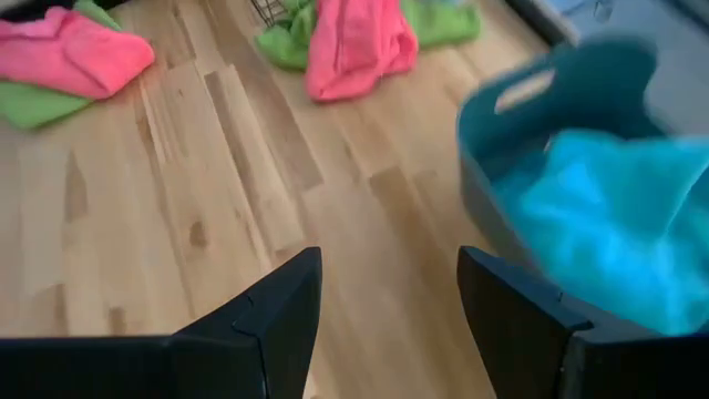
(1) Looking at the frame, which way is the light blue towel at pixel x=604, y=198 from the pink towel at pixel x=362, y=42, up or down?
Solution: down
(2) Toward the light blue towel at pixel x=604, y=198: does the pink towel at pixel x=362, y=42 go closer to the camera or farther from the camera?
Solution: closer
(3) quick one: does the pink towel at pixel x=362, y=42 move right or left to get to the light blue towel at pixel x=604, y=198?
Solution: right
